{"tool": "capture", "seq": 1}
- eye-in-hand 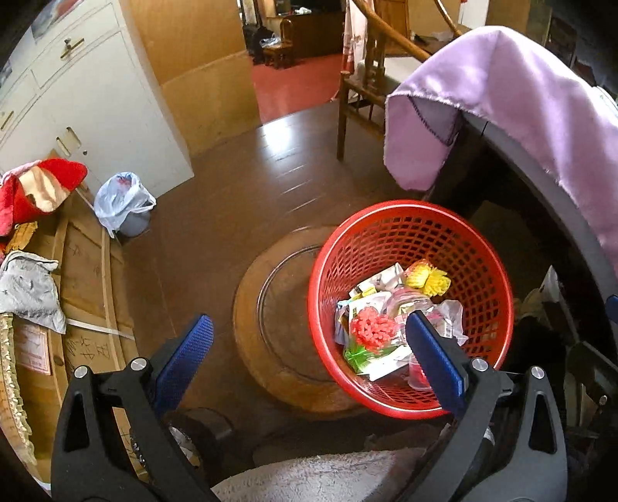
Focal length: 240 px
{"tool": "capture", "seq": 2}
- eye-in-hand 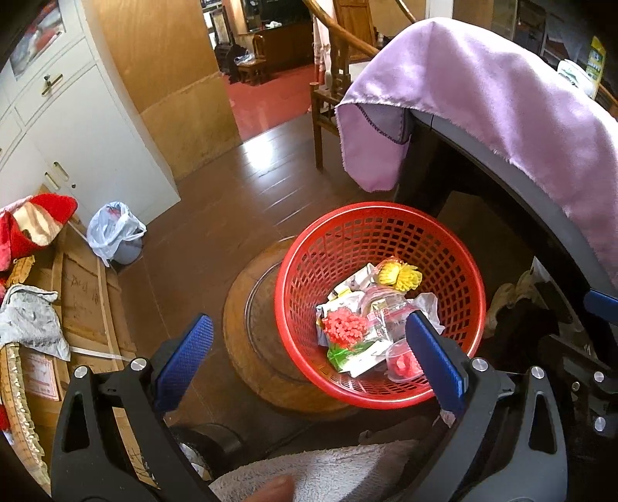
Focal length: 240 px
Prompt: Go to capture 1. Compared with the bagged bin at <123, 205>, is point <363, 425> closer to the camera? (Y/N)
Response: Y

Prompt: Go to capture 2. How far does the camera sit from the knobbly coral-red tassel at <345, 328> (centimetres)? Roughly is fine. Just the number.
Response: 24

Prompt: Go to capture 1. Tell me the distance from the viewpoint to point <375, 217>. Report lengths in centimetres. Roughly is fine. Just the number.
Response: 23

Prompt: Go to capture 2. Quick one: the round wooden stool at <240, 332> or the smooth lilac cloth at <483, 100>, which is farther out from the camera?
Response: round wooden stool

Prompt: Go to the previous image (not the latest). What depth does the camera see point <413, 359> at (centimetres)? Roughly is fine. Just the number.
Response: 21

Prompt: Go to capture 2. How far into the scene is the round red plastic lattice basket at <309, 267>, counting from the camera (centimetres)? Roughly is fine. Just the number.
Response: 27

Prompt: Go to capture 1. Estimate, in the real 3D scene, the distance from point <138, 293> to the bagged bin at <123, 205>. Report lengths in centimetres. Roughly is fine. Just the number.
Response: 36

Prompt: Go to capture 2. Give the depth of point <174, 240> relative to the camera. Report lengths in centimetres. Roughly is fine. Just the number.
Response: 97

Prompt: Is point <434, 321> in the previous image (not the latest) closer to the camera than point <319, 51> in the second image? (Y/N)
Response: Y

